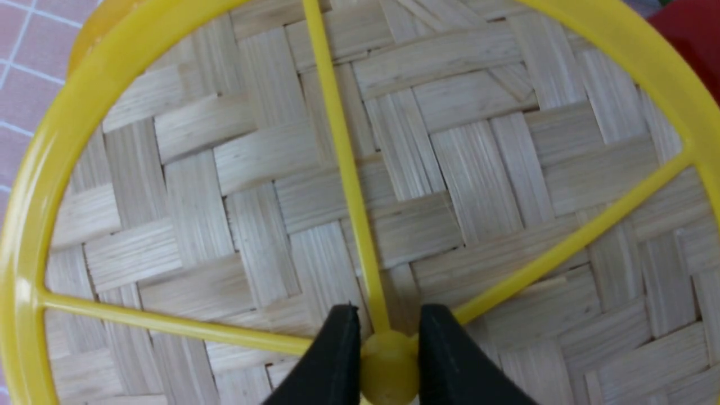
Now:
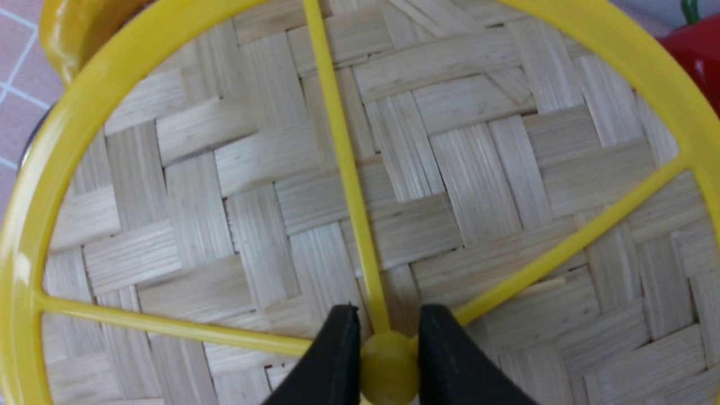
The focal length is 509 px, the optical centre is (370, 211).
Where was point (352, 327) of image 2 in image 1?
on the gripper
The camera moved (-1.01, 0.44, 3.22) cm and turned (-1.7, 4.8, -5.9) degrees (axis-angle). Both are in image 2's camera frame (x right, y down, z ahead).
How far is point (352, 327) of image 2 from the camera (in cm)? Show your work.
Match in image 1: it moves with the camera, so can't triangulate
Depth by eye: about 10.3 cm
